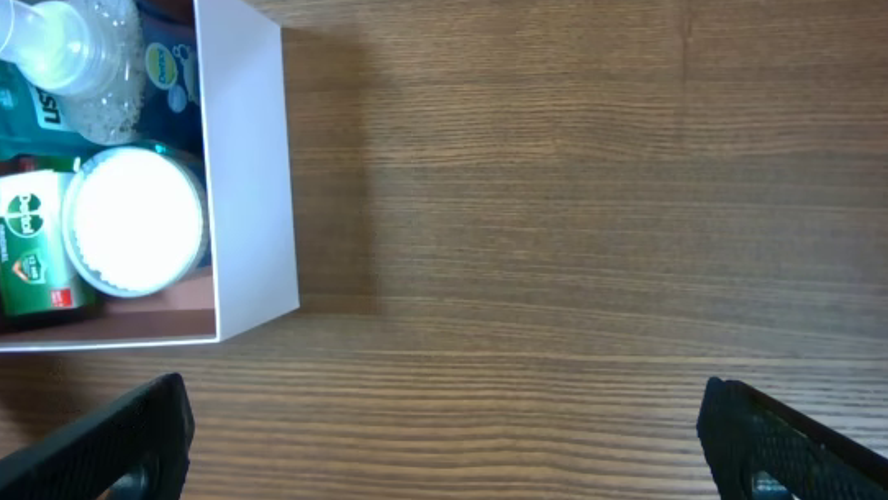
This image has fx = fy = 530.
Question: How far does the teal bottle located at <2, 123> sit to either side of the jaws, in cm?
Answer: left 22.1cm

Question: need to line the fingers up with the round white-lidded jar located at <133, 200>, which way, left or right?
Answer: left

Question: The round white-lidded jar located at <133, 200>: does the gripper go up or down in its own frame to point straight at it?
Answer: down

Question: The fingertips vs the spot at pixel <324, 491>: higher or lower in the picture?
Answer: higher

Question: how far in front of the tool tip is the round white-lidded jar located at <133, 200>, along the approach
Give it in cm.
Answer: around 18.5cm

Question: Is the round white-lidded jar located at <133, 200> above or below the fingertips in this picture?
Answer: above

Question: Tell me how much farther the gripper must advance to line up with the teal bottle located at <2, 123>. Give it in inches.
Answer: around 6.9in

